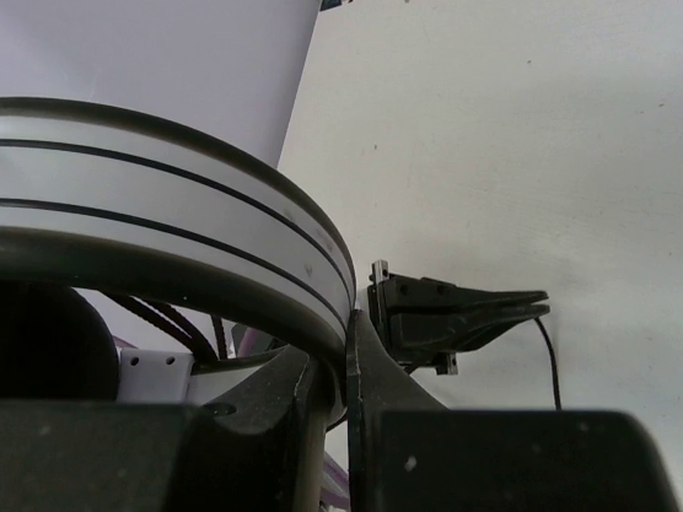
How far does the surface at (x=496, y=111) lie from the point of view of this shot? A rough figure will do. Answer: 20 inches.
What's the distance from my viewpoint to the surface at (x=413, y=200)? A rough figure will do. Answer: 24 inches.
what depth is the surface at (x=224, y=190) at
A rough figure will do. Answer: 3 inches.
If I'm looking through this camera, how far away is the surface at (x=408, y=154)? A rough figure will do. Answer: 25 inches.
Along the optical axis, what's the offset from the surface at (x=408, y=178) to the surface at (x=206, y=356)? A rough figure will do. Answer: -17 inches.
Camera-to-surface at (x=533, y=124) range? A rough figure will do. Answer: 19 inches.
